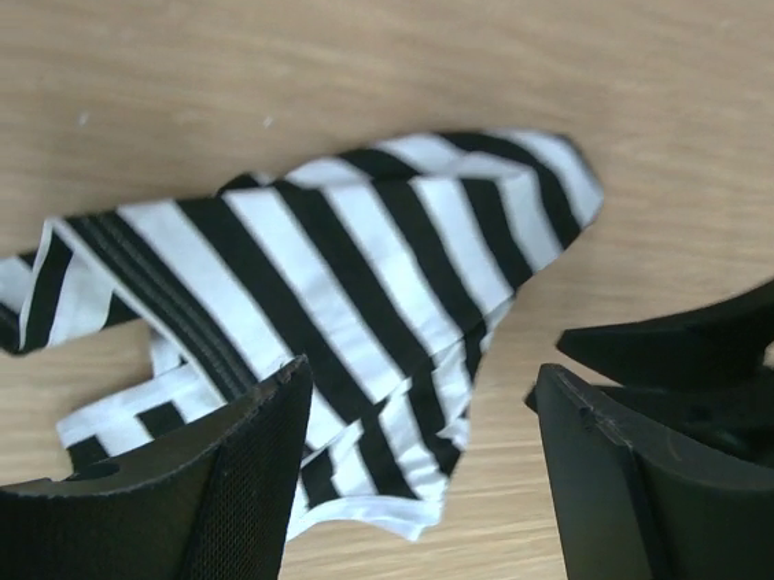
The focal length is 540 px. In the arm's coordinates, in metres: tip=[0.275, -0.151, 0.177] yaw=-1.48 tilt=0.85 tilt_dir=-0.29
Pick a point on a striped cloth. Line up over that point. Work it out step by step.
Striped cloth: at (379, 262)
Where the gripper would land: (329, 318)
Offset right in the picture ≈ 0.025 m
Offset up in the picture ≈ 0.028 m
Picture right, in the arm's axes = (cos(yaw), sin(yaw)) = (cos(-1.48), sin(-1.48)) = (0.091, -0.996)
Picture up, in the arm's axes = (-sin(yaw), cos(yaw)) = (0.996, 0.091)
Move = offset right × picture right + offset up × picture up = 0.025 × (0.091, -0.996) + 0.028 × (0.996, 0.091) = (0.030, -0.022) m
New position = tip + move = (0.275, -0.151) + (0.030, -0.022) = (0.305, -0.173) m
Length of the move = √(0.030² + (-0.022)²) = 0.037 m
Already lined up (within 0.02 m)? 0.037 ≥ 0.02, so no
